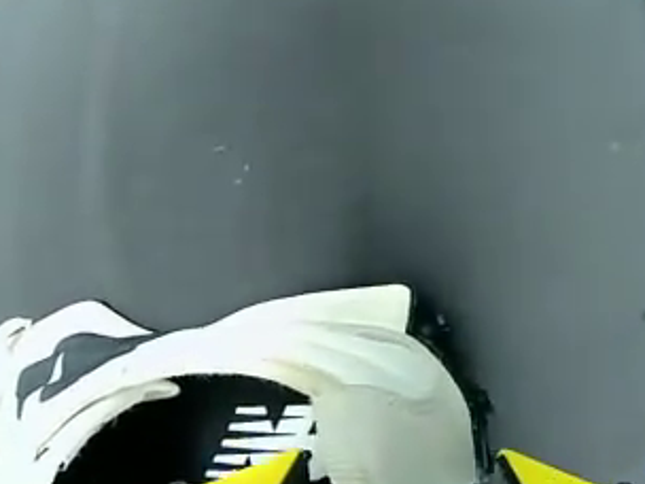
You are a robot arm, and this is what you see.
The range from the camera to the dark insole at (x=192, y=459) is one hundred fifty-three millimetres.
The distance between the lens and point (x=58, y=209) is two hundred eighteen millimetres.
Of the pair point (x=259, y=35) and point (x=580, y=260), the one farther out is point (x=259, y=35).
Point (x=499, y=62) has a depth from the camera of one hundred seventy-eight millimetres.
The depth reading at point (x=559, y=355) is one hundred sixty-five millimetres.
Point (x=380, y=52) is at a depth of one hundred eighty-nine millimetres.
